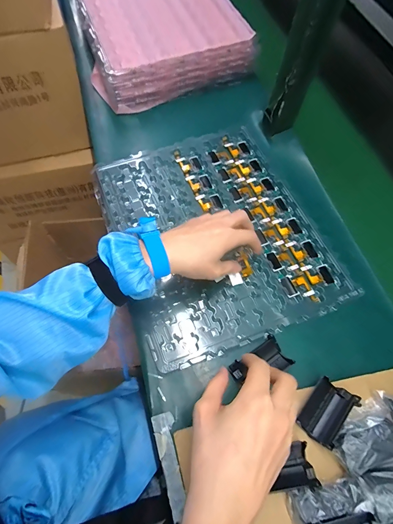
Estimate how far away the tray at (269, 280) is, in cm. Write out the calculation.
Edges: (151, 358), (360, 288)
Physical span ~ 34.3 cm
Apparent span = sqrt((360 - 151)**2 + (358 - 288)**2) = 220 px
Focal length ~ 290 px
Distance from the camera = focal length * physical span / apparent span = 290 * 34.3 / 220 = 45.2 cm
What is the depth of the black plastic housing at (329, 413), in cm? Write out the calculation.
Edges: (344, 389), (312, 439)
Physical span ~ 7.1 cm
Apparent span = sqrt((344 - 312)**2 + (439 - 389)**2) = 59 px
Distance from the camera = focal length * physical span / apparent span = 290 * 7.1 / 59 = 34.9 cm
